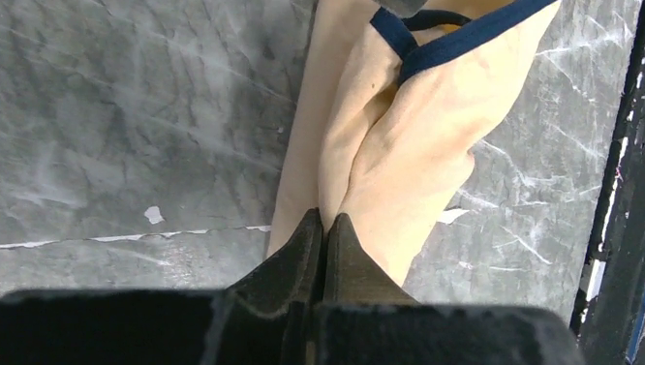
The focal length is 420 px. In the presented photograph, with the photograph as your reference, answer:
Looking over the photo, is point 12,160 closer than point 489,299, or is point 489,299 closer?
point 12,160

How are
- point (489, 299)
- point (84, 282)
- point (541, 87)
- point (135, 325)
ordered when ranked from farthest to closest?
1. point (489, 299)
2. point (541, 87)
3. point (84, 282)
4. point (135, 325)

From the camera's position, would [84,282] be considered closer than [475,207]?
Yes

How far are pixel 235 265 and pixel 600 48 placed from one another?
0.739 feet

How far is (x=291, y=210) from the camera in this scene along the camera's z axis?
170mm

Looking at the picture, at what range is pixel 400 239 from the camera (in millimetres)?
155

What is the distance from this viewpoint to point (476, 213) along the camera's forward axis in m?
0.223

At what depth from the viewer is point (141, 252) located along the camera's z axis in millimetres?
172

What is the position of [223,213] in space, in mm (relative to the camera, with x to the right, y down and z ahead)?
(-41, 13, 178)

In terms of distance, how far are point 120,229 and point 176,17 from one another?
8.3 cm

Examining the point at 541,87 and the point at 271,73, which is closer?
the point at 271,73

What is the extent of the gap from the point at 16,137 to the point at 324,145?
0.350ft

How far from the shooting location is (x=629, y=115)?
0.242 meters

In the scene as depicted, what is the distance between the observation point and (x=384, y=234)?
0.496 feet

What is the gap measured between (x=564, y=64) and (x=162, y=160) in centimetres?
20.6

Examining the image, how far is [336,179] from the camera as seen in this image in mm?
130

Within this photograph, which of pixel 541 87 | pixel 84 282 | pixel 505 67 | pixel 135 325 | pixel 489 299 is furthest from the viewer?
pixel 489 299

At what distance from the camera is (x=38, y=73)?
14.5cm

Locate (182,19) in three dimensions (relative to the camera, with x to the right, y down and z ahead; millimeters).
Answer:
(-51, -59, 153)

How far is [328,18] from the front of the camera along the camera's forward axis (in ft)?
0.518

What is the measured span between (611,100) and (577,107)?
0.089 ft

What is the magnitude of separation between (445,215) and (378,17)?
0.121 m

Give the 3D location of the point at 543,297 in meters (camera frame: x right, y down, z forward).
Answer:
(0.142, 0.074, 0.260)
